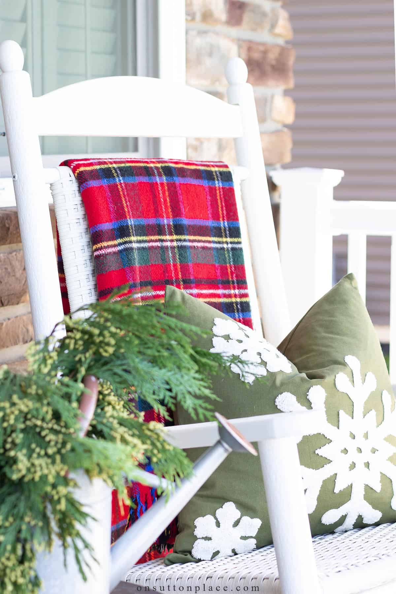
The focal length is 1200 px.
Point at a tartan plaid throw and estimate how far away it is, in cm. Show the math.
Location: (162, 253)
Edges: (156, 556), (162, 161)
Apparent size = sqrt((162 - 156)^2 + (556 - 161)^2) = 395 px
Real size: about 72.0 cm
Depth = focal length * real size / apparent size = 1200 * 72.0 / 395 = 218.7 cm
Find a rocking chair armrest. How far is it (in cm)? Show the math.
Location: (249, 429)
Edges: (167, 437), (324, 420)
Apparent size = sqrt((324 - 167)^2 + (437 - 420)^2) = 158 px
Real size: about 21.7 cm
Depth = focal length * real size / apparent size = 1200 * 21.7 / 158 = 164.8 cm
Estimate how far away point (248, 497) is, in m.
1.90
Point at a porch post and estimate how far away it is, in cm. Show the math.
Location: (306, 234)
Edges: (294, 324), (307, 167)
Apparent size = sqrt((307 - 294)^2 + (324 - 167)^2) = 158 px
Real size: about 39.1 cm
Depth = focal length * real size / apparent size = 1200 * 39.1 / 158 = 297.0 cm
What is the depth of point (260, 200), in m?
2.41
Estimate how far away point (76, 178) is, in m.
2.10
